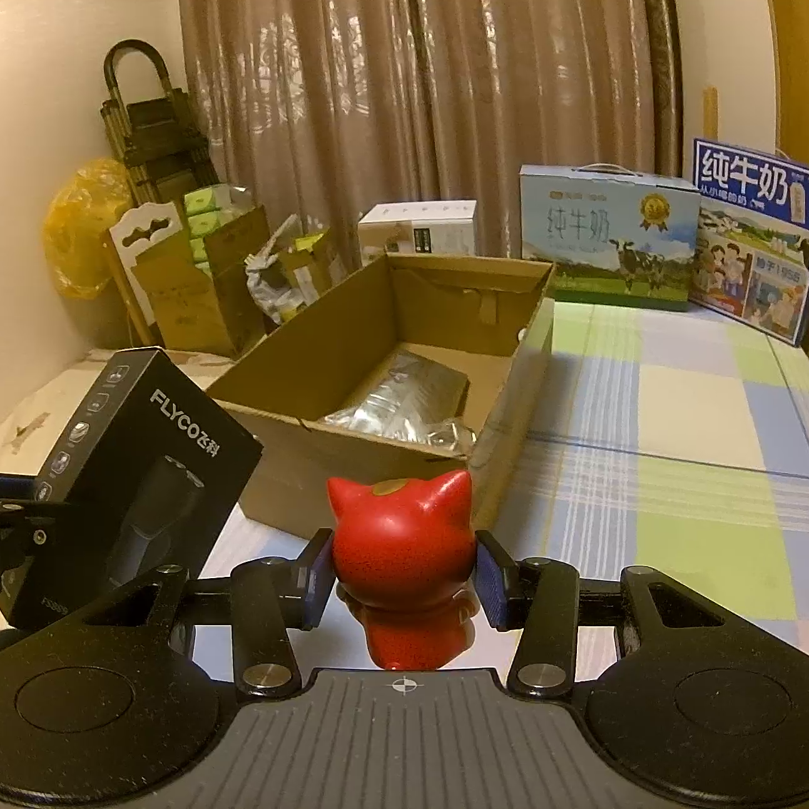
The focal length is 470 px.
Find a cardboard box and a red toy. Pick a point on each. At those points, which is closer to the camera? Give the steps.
Cardboard box: pixel (618, 236), depth ≈ 58.8 cm
Red toy: pixel (403, 544), depth ≈ 11.3 cm
Depths: 11.3 < 58.8
Answer: red toy
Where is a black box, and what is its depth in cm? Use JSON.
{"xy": [152, 465], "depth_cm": 16.5}
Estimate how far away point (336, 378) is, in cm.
50.4
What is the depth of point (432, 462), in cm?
25.3
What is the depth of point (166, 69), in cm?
138.0
